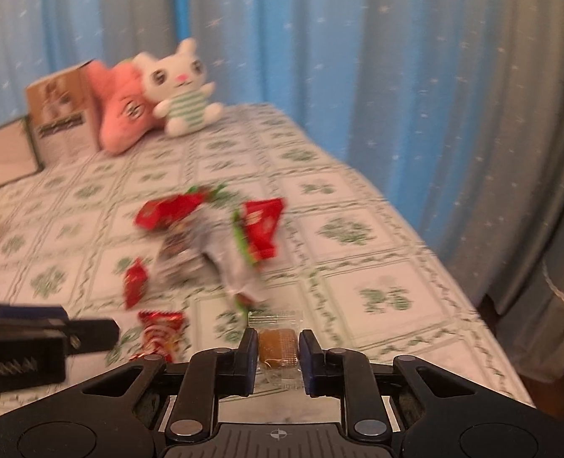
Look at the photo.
Q: Need the farther of the spot at pixel (x=349, y=367) and the spot at pixel (x=87, y=92) from the camera. Reply in plain English.
A: The spot at pixel (x=87, y=92) is the more distant one.
Q: How far from the camera would you say the spot at pixel (x=452, y=245) is? Roughly is fine. Reply in plain English.
A: It's 1036 millimeters away.
Q: the spot at pixel (x=82, y=263) or the spot at pixel (x=194, y=408) nearer to camera
Reply in plain English.
A: The spot at pixel (x=194, y=408) is in front.
Q: What is the distance between the camera and the spot at pixel (x=249, y=142)? Roughly is fine. Reply in plain English.
A: About 488 millimeters from the camera.
Q: What's the range from the camera to the spot at pixel (x=457, y=258)? Roughly is fine. Reply in plain English.
A: I'd estimate 1038 millimeters.
Q: For the log: distance between the spot at pixel (x=249, y=142) and the spot at pixel (x=194, y=408)? Roughly is fine. Reply in plain English.
A: Around 465 millimeters.
